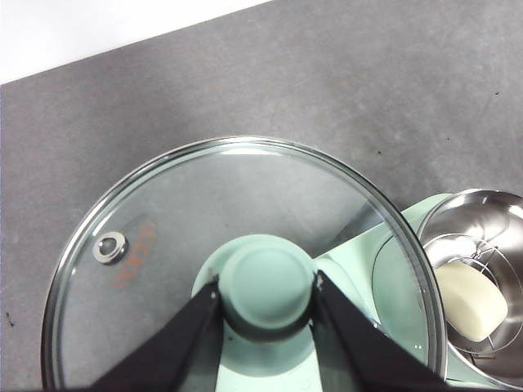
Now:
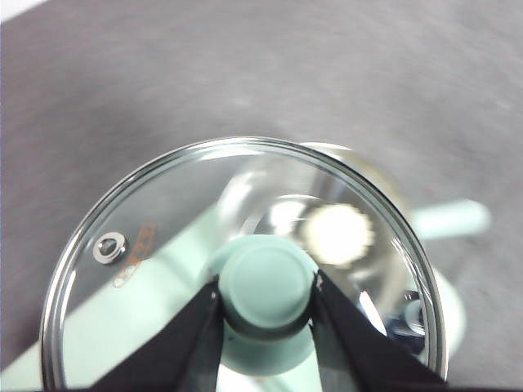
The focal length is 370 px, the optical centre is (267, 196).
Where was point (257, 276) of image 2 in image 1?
moved
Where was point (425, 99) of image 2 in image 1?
out of view
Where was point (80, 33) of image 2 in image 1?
[267, 44]
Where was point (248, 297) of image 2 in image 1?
moved
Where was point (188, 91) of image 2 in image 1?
[351, 115]
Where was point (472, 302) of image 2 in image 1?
out of view
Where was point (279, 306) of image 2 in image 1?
moved
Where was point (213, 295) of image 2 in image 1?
on the gripper
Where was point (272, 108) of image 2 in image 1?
[426, 147]
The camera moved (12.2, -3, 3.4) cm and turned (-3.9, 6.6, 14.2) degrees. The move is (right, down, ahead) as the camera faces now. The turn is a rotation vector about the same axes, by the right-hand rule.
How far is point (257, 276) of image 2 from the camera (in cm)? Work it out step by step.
In image 1: it moved, so can't triangulate
Estimated depth ≈ 10.7 cm
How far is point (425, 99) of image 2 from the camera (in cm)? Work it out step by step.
In image 1: out of view, so can't triangulate
Estimated depth ≈ 51.6 cm
